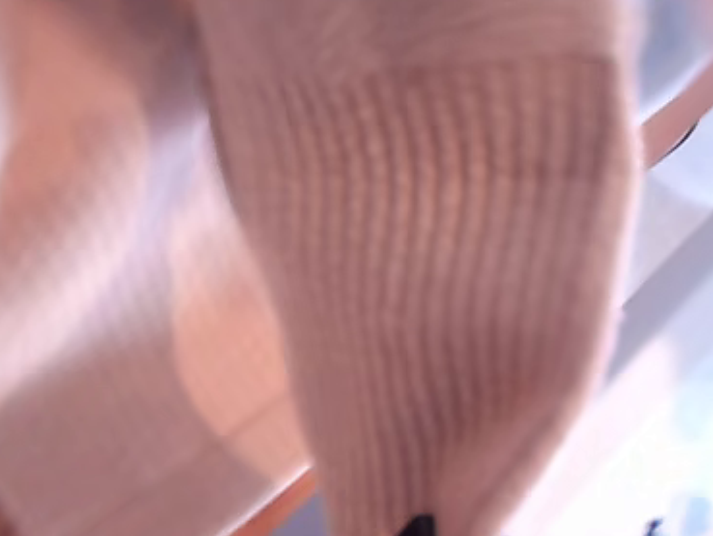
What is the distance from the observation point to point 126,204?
169 mm

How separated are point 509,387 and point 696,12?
0.597 ft

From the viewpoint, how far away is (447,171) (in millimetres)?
144

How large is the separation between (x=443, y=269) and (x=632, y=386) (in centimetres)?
19.2

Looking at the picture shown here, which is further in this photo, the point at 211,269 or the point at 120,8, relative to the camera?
the point at 211,269

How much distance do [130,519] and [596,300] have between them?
111 millimetres

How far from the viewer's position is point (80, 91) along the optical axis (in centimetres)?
16.0

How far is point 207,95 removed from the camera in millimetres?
162

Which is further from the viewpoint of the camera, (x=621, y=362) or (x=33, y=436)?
(x=621, y=362)

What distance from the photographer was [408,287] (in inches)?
5.47

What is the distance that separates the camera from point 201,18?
0.16 m

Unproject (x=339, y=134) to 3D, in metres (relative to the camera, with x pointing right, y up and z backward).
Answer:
(-0.003, 0.022, -0.151)

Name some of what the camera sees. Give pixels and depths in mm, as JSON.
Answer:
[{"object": "soft beige ribbed sock", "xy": [427, 227], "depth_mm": 141}]

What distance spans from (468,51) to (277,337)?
7.9cm

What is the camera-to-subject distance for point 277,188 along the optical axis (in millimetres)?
155

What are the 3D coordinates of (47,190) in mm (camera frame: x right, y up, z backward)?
(-54, 13, -160)

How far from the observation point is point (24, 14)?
15.2 centimetres
